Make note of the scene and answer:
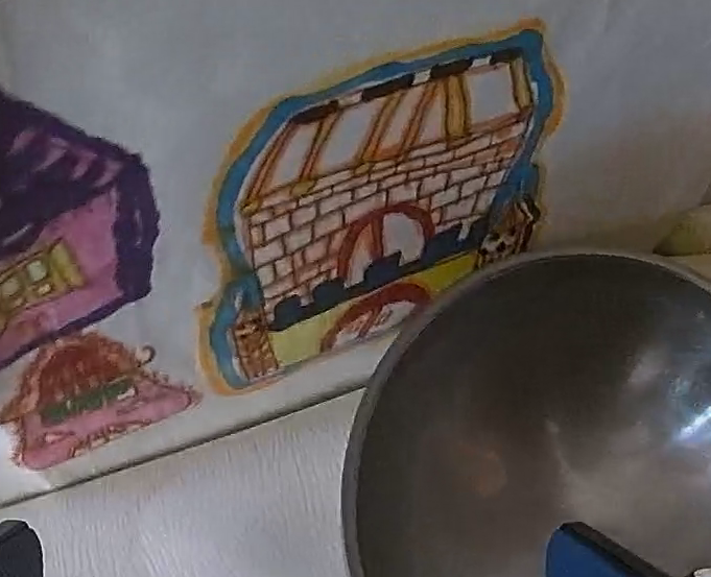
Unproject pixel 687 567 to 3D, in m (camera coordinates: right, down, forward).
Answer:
(0.087, 0.070, 0.181)

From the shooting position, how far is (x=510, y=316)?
0.595 feet

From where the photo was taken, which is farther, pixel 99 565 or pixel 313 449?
pixel 313 449

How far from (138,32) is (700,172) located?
165 millimetres

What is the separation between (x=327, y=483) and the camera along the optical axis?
8.30 inches

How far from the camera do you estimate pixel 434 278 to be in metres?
0.19

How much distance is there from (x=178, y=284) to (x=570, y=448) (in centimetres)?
10.1

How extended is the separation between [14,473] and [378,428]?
0.10 meters

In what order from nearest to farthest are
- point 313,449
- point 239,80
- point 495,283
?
1. point 239,80
2. point 495,283
3. point 313,449

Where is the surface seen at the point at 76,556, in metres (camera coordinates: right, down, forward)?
(-0.076, 0.073, 0.195)

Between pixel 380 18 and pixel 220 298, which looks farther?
pixel 220 298

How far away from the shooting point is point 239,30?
0.353 ft

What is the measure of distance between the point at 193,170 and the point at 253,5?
3.4 cm

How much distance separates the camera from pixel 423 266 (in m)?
0.19

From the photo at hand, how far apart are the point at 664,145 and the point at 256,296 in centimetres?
11.0

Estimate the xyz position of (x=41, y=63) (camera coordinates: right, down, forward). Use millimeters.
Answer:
(-41, -31, 96)

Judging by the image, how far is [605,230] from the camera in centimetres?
20.7

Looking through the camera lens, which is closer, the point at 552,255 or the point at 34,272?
the point at 34,272

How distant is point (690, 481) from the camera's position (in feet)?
0.60

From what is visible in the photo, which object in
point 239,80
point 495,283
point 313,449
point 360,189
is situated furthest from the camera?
point 313,449

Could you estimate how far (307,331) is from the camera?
187 millimetres

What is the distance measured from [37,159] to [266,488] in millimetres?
127

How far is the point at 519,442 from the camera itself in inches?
7.05
